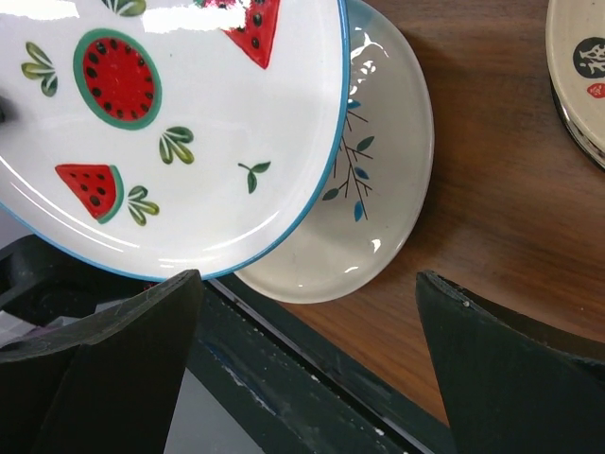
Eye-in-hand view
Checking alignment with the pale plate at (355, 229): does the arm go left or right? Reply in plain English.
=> For the pale plate at (355, 229), it's right.
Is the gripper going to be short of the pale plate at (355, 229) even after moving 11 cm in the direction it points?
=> No
